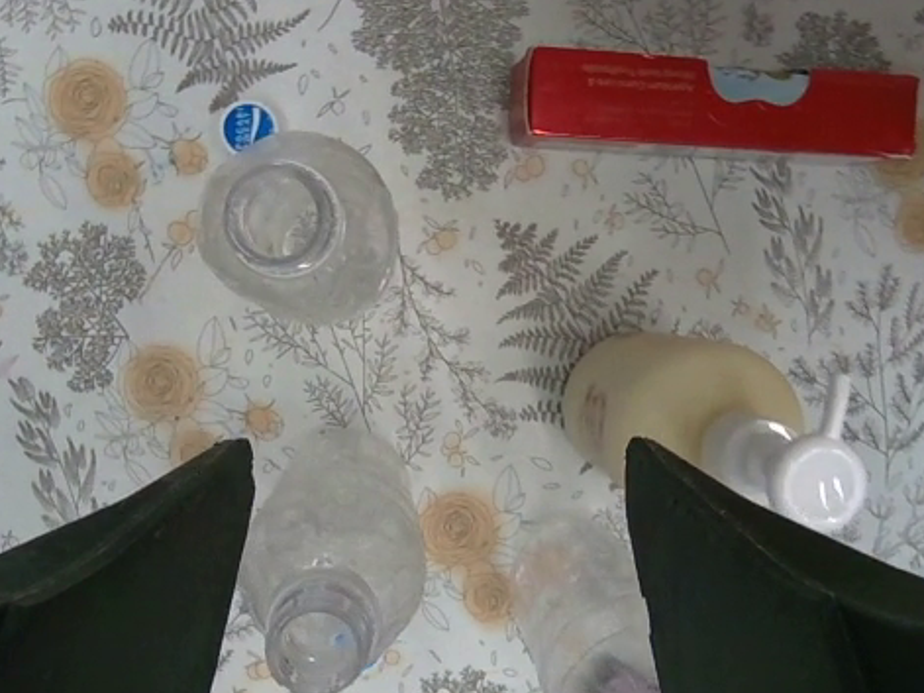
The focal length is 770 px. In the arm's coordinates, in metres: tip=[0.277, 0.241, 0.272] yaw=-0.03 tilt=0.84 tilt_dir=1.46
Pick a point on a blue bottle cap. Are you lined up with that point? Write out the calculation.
Blue bottle cap: at (250, 122)
Going straight down, the gripper lands at: (404, 376)
Gap right in the picture ≈ -0.076 m
Gap up in the picture ≈ 0.125 m
Picture right, in the arm's axes = (cos(yaw), sin(yaw)) = (cos(-0.03), sin(-0.03)) = (1.000, -0.030)
Picture up, in the arm's axes = (-sin(yaw), cos(yaw)) = (0.030, 1.000)
Move = gap right * picture right + gap up * picture up = -0.076 * (1.000, -0.030) + 0.125 * (0.030, 1.000) = (-0.072, 0.127) m
New position = tip + move = (0.277, 0.241) + (-0.072, 0.127) = (0.205, 0.368) m
Distance to move = sqrt((-0.072)^2 + 0.127^2) = 0.146 m
Lined up (within 0.02 m)? 0.146 >= 0.02, so no
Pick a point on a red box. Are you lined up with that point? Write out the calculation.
Red box: at (575, 95)
Going straight down, the gripper lands at: (404, 376)
Gap right in the picture ≈ 0.077 m
Gap up in the picture ≈ 0.131 m
Picture right, in the arm's axes = (cos(yaw), sin(yaw)) = (cos(-0.03), sin(-0.03)) = (1.000, -0.030)
Picture up, in the arm's axes = (-sin(yaw), cos(yaw)) = (0.030, 1.000)
Move = gap right * picture right + gap up * picture up = 0.077 * (1.000, -0.030) + 0.131 * (0.030, 1.000) = (0.081, 0.129) m
New position = tip + move = (0.277, 0.241) + (0.081, 0.129) = (0.358, 0.370) m
Distance to move = sqrt(0.081^2 + 0.129^2) = 0.152 m
Lined up (within 0.02 m)? 0.152 >= 0.02, so no
